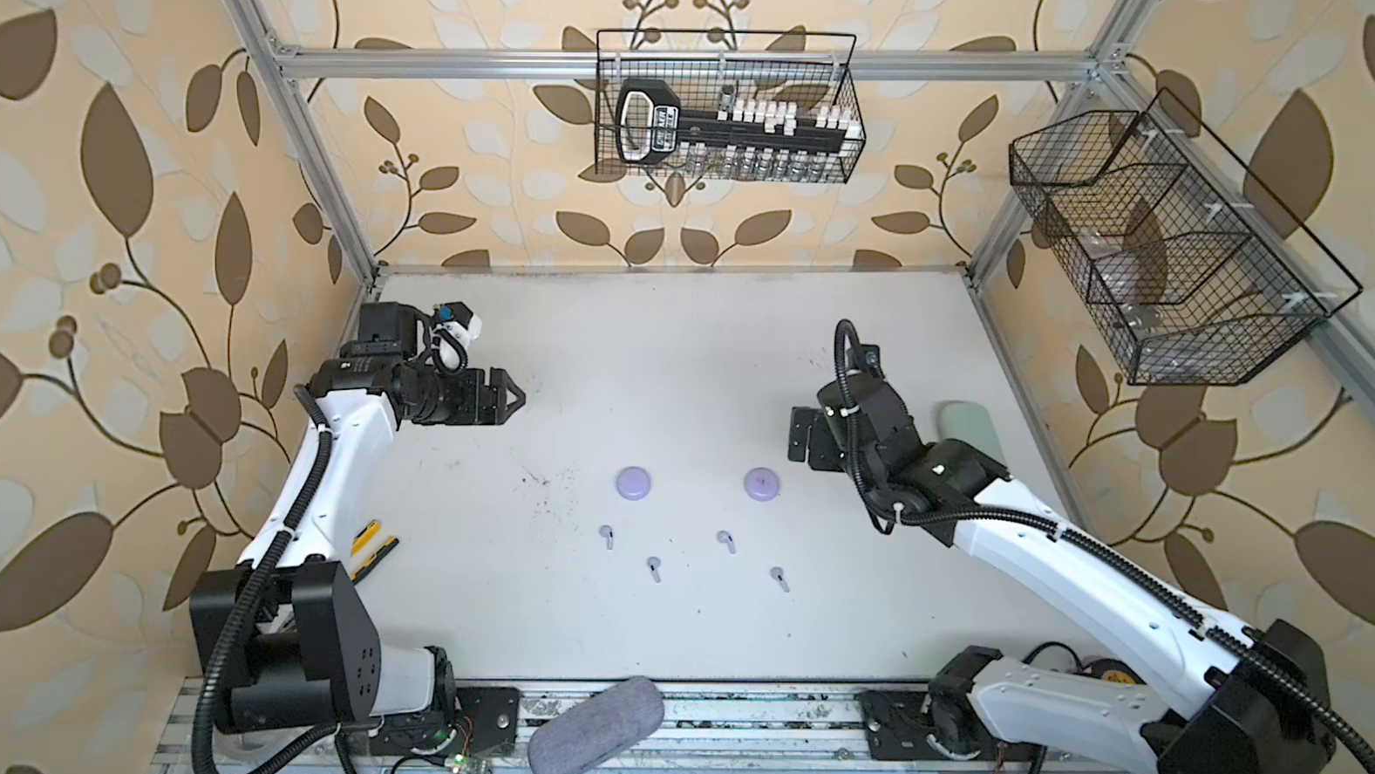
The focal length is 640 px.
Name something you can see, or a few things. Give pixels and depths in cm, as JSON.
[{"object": "purple round charging case", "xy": [633, 482], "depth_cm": 94.1}, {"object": "grey felt glasses case", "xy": [622, 713], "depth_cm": 72.8}, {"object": "black socket holder rail", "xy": [654, 125], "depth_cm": 84.9}]
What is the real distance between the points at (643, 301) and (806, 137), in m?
0.494
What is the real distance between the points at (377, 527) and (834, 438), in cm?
64.4
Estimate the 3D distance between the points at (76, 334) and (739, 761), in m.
0.833
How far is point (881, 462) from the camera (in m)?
0.593
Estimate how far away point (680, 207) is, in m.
1.150
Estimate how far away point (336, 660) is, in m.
0.421
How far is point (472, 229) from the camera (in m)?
1.191
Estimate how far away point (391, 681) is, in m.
0.569
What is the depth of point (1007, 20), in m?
0.898
